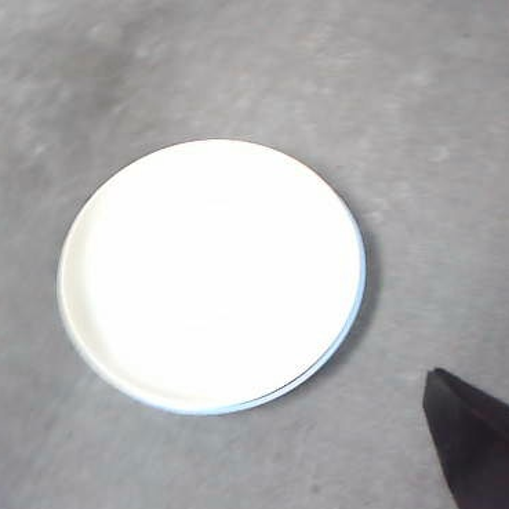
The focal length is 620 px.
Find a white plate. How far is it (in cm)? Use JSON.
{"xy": [210, 283], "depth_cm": 45.0}
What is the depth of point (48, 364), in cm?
44.2
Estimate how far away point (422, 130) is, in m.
0.481
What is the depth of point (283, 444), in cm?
38.2
